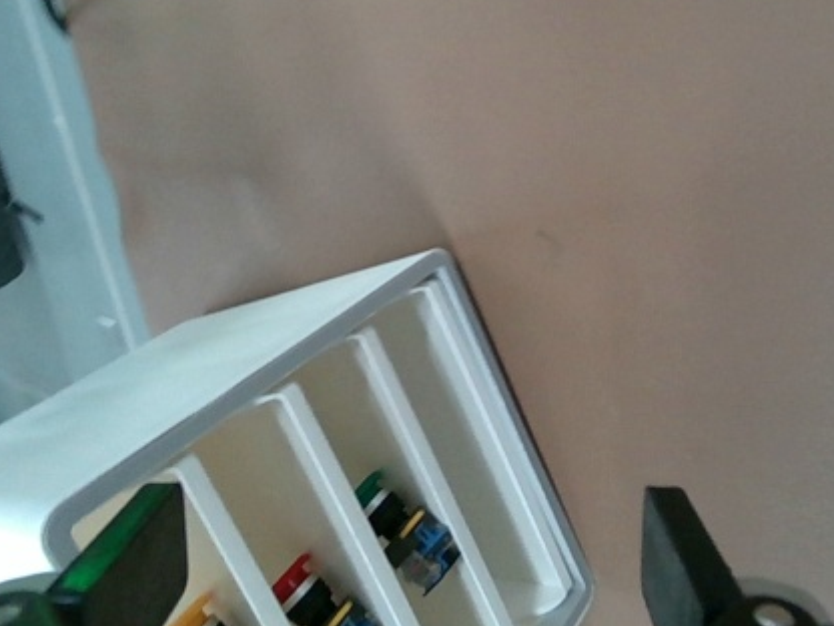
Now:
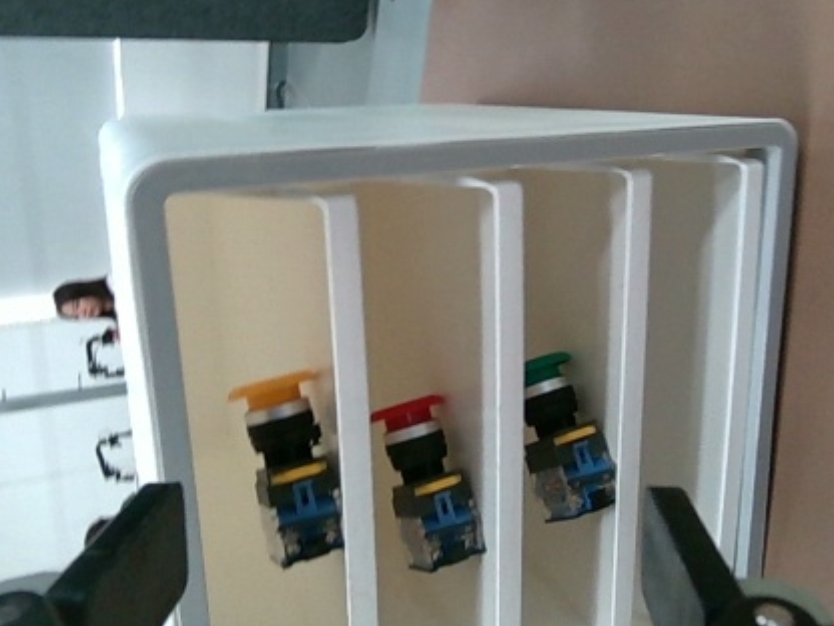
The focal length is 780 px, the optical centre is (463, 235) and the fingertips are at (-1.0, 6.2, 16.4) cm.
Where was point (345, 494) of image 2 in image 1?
out of view
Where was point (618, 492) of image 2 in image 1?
[459, 544]
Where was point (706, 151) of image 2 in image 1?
[400, 293]
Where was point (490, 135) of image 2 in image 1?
[262, 361]
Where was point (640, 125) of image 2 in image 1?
[352, 299]
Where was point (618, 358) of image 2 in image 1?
[411, 453]
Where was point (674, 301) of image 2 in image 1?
[429, 395]
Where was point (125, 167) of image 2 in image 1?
[16, 526]
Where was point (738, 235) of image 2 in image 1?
[446, 333]
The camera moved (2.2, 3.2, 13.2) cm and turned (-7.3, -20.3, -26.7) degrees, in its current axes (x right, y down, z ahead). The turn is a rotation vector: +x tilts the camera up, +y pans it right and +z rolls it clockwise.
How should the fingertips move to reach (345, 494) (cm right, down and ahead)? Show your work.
Same point in image 1: out of view, so can't triangulate
Depth by eye ≈ 29.6 cm
Right of the camera = (x − centre x) × depth / focal length = (345 − 463) × 29.6 / 780 = -4.5 cm
Down from the camera = (y − centre y) × depth / focal length = (494 − 235) × 29.6 / 780 = 9.8 cm
Offset = (right, down, depth) − fingertips = (-4.5, 9.8, 29.6) − (-1.0, 6.2, 16.4) = (-3.5, 3.6, 13.2) cm
Would the fingertips close on that exact spot? no
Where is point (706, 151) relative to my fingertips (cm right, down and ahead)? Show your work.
Same point in image 1: (400, 293)
Lens distortion: small
With the camera's turn undone = (400, 293) rotated by (7.3, 20.3, 26.7) degrees = (675, 226)
Parallax in y = 226 − 151 = 75 px
Pixels from centre = 226 − 235 = -9 px
Depth = (focal length × move down − pixels from centre × move ahead) / parallax = (780 × 3.2 − (-9) × 13.2) / 75 = (2496 − (-118.8)) / 75 = 2614.8 / 75 = 34.9 cm
Right of the camera = (x − centre x) × depth / focal length = (706 − 463) × 34.9 / 780 = 10.9 cm
Down from the camera = (y − centre y) × depth / focal length = (151 − 235) × 34.9 / 780 = -3.8 cm
Offset = (right, down, depth) − fingertips = (10.9, -3.8, 34.9) − (-1.0, 6.2, 16.4) = (11.9, -10.0, 18.5) cm
Would the fingertips close on that exact spot? no
